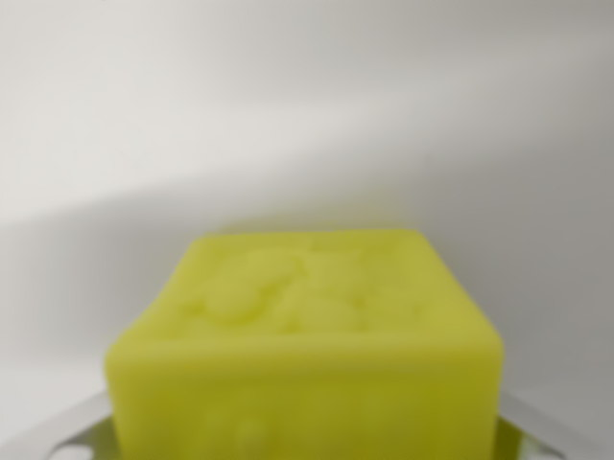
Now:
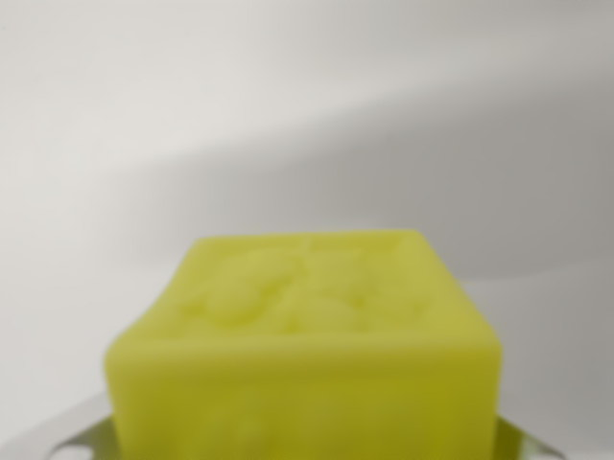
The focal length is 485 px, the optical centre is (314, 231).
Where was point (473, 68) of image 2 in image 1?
[569, 54]
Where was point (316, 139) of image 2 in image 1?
[313, 167]
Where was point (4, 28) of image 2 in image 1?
out of view
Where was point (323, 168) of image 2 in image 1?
[326, 211]
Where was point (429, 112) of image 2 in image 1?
[494, 125]
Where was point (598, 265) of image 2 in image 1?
out of view
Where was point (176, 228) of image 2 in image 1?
[99, 301]
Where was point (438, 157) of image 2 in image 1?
[507, 195]
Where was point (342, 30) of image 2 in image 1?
out of view
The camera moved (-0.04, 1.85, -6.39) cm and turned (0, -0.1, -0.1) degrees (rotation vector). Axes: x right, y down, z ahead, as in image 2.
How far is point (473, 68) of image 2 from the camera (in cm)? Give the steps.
Same point in image 1: (569, 54)
Lens distortion: small
Without the rotation = (569, 54) rotated by (0, 0.1, 0.1) degrees = (570, 54)
Disparity in x = 570 - 473 = 97 px
Pixels from centre = 570 - 314 = 256 px
Depth = (focal length * move right - pixels from centre * move ahead) / disparity = (485 * (-0.04) - 256 * (-6.39)) / 97 = (-19.4 - (-1635.84)) / 97 = 1616.44 / 97 = 16.7 cm
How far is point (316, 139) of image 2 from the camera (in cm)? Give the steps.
Same point in image 1: (313, 167)
Lens distortion: small
Without the rotation = (313, 167) rotated by (0, 0.1, 0.1) degrees = (314, 167)
Disparity in y = 167 - 139 = 28 px
Pixels from centre = 167 - 231 = -64 px
Depth = (focal length * move down - pixels from centre * move ahead) / disparity = (485 * 1.85 - (-64) * (-6.39)) / 28 = (897.25 - 408.96) / 28 = 488.29 / 28 = 17.4 cm
